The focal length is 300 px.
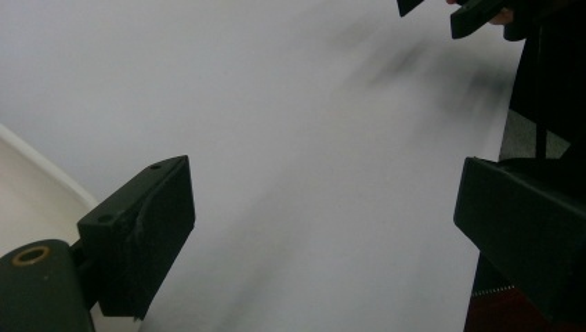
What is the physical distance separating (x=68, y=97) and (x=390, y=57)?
1.033 ft

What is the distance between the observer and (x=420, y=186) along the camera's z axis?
240 mm

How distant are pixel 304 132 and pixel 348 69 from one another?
11.0 cm

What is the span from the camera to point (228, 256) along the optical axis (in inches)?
6.95

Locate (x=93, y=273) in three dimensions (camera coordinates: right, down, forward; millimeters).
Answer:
(-42, 22, 62)

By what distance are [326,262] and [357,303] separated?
2.9cm

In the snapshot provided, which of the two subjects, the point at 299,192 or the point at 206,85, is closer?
the point at 299,192

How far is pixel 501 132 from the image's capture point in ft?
0.992

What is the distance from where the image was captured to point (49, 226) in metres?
0.164

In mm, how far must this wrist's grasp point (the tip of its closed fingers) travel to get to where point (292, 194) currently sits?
102

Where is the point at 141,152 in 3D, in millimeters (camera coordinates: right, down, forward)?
(-104, -9, 205)

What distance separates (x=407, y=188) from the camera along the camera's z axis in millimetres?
235

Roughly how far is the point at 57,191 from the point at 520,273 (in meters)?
0.221

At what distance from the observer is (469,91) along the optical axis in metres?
0.335

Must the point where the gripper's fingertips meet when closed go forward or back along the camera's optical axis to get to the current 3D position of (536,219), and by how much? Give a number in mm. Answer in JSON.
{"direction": "back", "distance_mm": 41}

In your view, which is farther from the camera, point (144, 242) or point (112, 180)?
point (112, 180)

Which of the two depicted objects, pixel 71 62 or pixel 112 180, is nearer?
pixel 112 180

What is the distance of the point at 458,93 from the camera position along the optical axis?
0.328m

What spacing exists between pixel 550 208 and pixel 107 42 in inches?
12.64

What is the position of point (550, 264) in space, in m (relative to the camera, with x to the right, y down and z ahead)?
(0.058, 0.022, 0.067)

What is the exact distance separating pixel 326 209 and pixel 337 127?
0.271 feet

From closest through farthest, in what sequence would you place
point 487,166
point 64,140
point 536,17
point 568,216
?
point 568,216 < point 487,166 < point 64,140 < point 536,17

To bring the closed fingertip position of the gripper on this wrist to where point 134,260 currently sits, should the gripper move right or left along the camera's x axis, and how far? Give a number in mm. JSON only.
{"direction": "left", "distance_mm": 45}

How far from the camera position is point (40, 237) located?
159mm

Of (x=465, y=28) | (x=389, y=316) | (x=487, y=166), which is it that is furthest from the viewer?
(x=465, y=28)

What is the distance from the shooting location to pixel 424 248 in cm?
20.8

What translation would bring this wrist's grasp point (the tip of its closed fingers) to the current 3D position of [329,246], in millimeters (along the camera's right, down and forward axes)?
(14, 50, 82)
